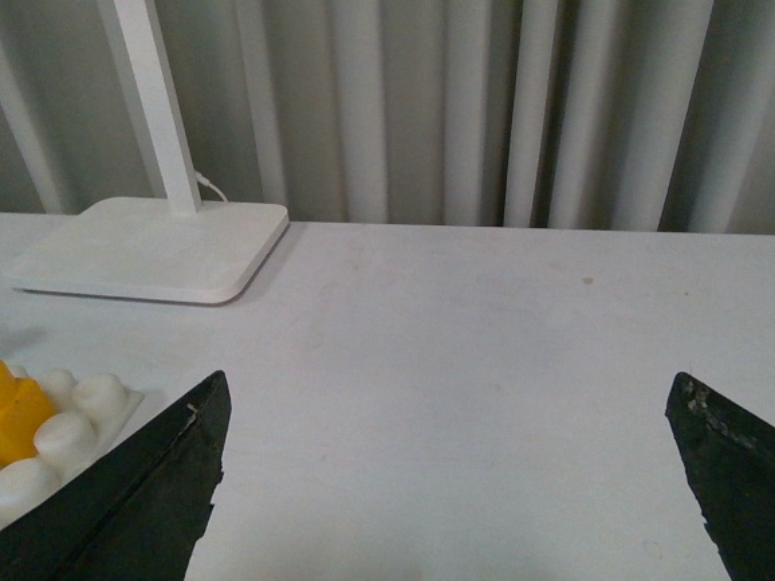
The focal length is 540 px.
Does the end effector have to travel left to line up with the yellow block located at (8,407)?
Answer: yes
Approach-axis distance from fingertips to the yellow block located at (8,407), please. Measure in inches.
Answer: 4.5
